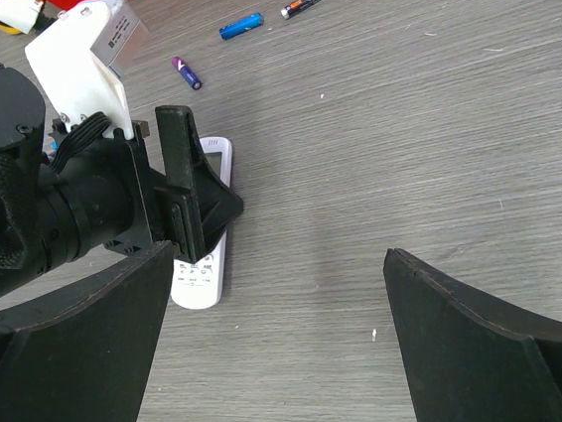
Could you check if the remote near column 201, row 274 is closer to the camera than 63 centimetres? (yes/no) Yes
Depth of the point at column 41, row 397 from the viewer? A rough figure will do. Roughly 7 centimetres
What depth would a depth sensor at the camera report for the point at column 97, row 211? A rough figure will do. Roughly 21 centimetres
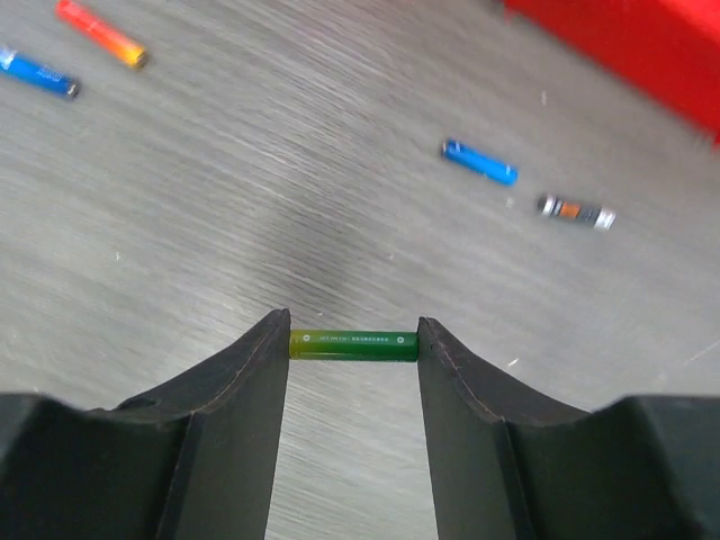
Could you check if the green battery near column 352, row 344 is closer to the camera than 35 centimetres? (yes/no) Yes
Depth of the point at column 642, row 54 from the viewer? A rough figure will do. Roughly 23 centimetres
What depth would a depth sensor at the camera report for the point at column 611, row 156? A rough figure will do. Roughly 26 centimetres
